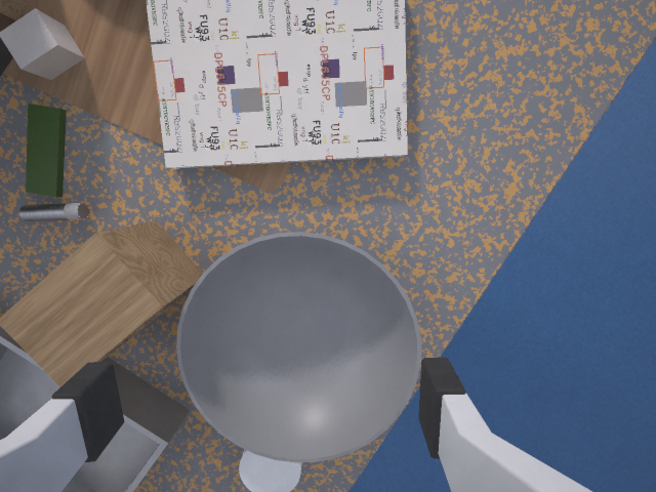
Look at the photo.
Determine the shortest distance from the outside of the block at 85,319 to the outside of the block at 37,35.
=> 13.8 centimetres.
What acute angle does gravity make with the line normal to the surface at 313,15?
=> 0°.
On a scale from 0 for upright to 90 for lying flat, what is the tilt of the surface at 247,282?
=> 47°.
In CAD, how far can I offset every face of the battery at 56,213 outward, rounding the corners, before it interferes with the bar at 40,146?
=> 0.5 centimetres.
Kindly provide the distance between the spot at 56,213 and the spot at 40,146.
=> 5.7 centimetres.
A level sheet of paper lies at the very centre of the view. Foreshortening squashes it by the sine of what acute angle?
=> 80°.
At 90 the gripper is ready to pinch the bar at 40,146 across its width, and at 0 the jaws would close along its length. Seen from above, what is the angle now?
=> 80°.
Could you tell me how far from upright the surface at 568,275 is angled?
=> 90°.
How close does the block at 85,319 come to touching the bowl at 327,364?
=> 0.6 centimetres.
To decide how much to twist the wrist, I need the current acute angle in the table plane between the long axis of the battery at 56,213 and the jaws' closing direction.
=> 1°.
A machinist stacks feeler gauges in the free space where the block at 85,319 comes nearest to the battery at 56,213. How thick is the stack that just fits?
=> 3.8 centimetres.
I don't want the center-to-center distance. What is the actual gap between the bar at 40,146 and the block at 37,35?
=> 2.2 centimetres.
